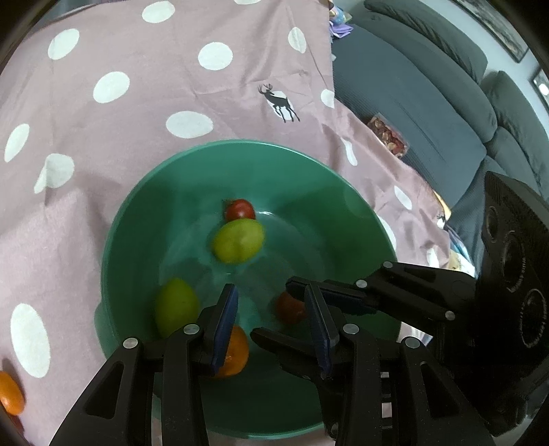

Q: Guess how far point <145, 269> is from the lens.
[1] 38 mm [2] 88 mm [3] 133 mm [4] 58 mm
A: [3]
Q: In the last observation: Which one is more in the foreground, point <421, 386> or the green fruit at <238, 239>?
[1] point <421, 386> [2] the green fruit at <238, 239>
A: [1]
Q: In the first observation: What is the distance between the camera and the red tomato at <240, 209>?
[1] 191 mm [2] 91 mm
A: [1]
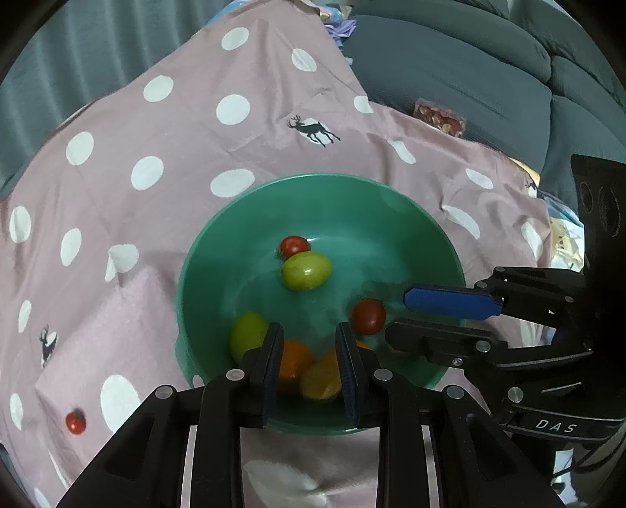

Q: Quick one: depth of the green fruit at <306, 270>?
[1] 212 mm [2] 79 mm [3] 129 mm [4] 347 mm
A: [1]
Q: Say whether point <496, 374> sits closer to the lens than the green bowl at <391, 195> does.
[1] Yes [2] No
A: [1]
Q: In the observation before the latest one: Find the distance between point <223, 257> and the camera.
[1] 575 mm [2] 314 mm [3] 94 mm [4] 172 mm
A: [4]
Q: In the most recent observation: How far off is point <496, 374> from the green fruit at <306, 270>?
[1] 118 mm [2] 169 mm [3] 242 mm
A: [2]
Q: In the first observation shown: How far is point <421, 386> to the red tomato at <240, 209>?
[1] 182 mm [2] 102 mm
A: [1]
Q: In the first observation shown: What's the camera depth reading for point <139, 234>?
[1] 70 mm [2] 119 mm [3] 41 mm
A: [2]
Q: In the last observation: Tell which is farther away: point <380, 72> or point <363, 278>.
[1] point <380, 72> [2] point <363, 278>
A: [1]
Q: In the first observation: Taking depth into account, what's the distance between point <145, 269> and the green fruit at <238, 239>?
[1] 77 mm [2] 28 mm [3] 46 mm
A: [1]
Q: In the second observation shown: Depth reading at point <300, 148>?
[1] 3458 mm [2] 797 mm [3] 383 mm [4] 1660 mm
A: [3]
